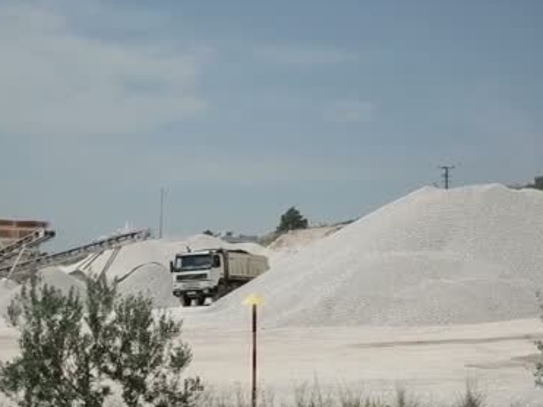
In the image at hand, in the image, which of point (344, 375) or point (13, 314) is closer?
point (13, 314)

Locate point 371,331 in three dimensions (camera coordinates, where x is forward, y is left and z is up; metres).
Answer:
(34.21, -3.37, -4.34)

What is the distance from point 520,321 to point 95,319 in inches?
1038

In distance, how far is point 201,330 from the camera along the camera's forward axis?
1428 inches

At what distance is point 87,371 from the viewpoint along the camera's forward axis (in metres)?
10.0

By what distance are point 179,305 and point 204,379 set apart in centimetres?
2697

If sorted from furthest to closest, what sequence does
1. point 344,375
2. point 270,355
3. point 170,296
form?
1. point 170,296
2. point 270,355
3. point 344,375

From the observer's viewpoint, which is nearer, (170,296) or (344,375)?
(344,375)

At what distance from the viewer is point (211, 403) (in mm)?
14615

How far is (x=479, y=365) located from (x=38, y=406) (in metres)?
15.8

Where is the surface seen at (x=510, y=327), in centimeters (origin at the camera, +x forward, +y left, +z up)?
(3284, -773, -401)

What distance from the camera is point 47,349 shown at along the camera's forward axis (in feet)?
32.4

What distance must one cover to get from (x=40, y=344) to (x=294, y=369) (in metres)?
14.2

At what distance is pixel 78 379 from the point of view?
10052 mm

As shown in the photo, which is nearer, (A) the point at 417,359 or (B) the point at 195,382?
(B) the point at 195,382

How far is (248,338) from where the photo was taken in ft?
108

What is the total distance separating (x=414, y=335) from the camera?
32.6 metres

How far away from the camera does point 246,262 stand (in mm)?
49008

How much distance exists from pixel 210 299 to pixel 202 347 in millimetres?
16082

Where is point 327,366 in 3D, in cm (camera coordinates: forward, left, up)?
(2429, -134, -394)

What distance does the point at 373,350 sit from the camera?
92.4ft

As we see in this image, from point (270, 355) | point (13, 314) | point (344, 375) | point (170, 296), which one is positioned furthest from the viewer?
point (170, 296)

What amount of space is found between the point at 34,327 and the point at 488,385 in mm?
12249
